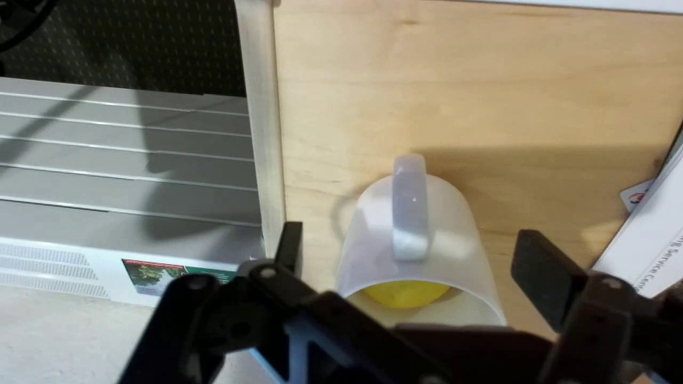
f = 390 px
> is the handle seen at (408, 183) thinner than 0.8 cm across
No.
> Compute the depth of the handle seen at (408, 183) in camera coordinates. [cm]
22 cm.
